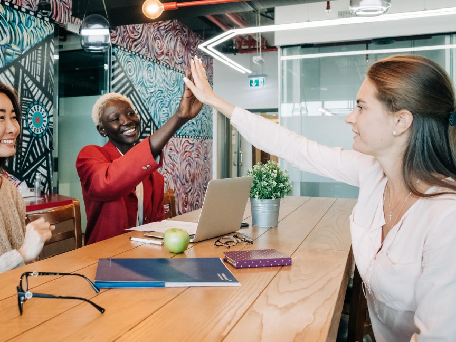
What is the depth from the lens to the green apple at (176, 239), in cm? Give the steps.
Opposite edges: (163, 240), (190, 240)
Real size parallel to the image plane ≈ 10.2 cm
Size in pixels = 190 - 163 = 27 px
Focal length ≈ 420 px
Distance from the camera = focal length * real size / size in pixels = 420 * 10.2 / 27 = 158.7 cm
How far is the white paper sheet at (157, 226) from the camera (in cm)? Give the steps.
Opposite edges: (126, 229), (195, 233)
Real size parallel to the image plane ≈ 35.1 cm
Size in pixels = sqrt((195 - 126)^2 + (233 - 229)^2) = 69 px
Distance from the camera = focal length * real size / size in pixels = 420 * 35.1 / 69 = 213.7 cm
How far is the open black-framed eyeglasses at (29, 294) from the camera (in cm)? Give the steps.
Opposite edges: (17, 292), (100, 291)
Real size parallel to the image plane ≈ 20.1 cm
Size in pixels = sqrt((100 - 17)^2 + (292 - 291)^2) = 83 px
Distance from the camera = focal length * real size / size in pixels = 420 * 20.1 / 83 = 101.7 cm
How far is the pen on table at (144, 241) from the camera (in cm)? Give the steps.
Opposite edges: (129, 238), (163, 243)
Real size parallel to the image plane ≈ 14.5 cm
Size in pixels = sqrt((163 - 129)^2 + (243 - 238)^2) = 34 px
Distance from the camera = focal length * real size / size in pixels = 420 * 14.5 / 34 = 179.1 cm
